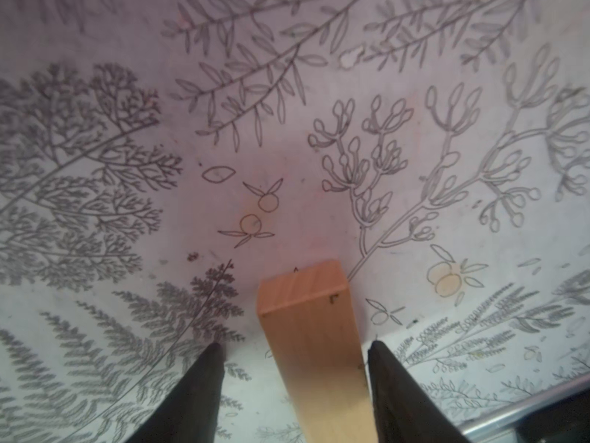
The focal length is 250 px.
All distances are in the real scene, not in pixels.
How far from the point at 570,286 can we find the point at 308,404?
0.12m

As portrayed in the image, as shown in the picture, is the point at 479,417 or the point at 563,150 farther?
the point at 479,417

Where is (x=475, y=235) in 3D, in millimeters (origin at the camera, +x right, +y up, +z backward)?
(69, -5, -94)

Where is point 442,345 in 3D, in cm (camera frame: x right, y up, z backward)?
(6.8, -5.3, -11.5)

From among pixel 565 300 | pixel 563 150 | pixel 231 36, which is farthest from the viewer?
pixel 565 300

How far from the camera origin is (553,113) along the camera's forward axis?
79 mm

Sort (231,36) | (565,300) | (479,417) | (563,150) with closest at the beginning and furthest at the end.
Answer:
1. (231,36)
2. (563,150)
3. (565,300)
4. (479,417)

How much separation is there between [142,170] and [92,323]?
5.9cm

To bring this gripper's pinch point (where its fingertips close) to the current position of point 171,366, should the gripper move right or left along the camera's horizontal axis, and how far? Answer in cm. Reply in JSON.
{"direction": "left", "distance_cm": 5.2}

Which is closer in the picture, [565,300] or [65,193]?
[65,193]

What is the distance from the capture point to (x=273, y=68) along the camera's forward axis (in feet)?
0.22

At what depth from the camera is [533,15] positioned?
68mm

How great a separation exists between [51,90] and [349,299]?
9.7 centimetres

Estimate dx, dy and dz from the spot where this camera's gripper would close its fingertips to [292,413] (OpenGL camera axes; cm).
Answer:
(-0.2, -3.9, -2.7)

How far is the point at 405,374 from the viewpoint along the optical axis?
76mm

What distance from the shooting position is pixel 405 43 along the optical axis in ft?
0.22

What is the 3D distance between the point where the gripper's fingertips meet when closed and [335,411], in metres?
0.03

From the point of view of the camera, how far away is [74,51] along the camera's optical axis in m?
0.06

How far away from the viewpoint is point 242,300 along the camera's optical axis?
9.4cm

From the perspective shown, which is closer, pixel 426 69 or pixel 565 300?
pixel 426 69

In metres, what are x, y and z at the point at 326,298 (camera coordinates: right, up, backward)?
(0.010, -0.022, -0.077)

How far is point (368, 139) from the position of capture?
0.08 meters

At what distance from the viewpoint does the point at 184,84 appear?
0.07 m

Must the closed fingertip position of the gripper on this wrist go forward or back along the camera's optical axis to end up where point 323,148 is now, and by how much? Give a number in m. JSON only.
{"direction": "back", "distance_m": 0.020}

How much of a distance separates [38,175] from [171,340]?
6.7cm

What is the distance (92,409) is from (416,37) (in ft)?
0.58
